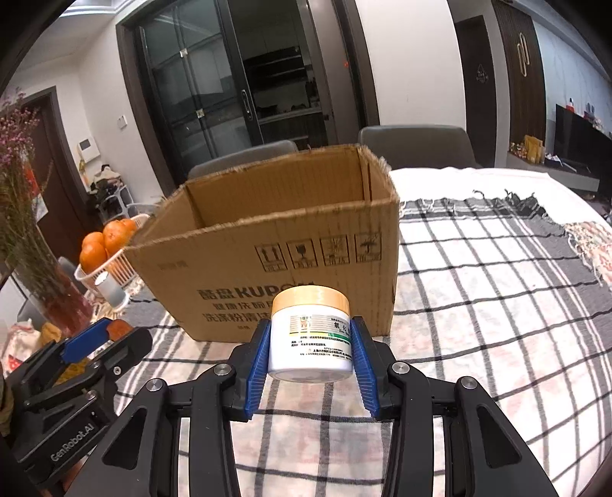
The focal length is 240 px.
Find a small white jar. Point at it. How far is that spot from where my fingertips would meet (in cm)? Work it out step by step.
Where the fingertips would meet: pixel (311, 328), depth: about 12.9 cm
Small white jar: pixel (311, 316), depth: about 9.8 cm
Forward = object depth - fingertip depth = 9.8 - 12.9 = -3.1 cm
Right of the fingertips: about 0.0 cm
Down from the fingertips: about -1.4 cm
Distance = sqrt(forward^2 + right^2 + down^2) = sqrt((-3.1)^2 + 0.0^2 + (-1.4)^2) = 3.4 cm
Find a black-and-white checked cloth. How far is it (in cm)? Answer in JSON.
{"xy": [496, 301], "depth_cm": 21.4}
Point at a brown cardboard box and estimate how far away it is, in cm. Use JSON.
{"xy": [239, 235], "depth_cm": 14.7}
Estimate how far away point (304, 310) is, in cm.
10.0
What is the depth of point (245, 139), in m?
1.358
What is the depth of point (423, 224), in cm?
35.4
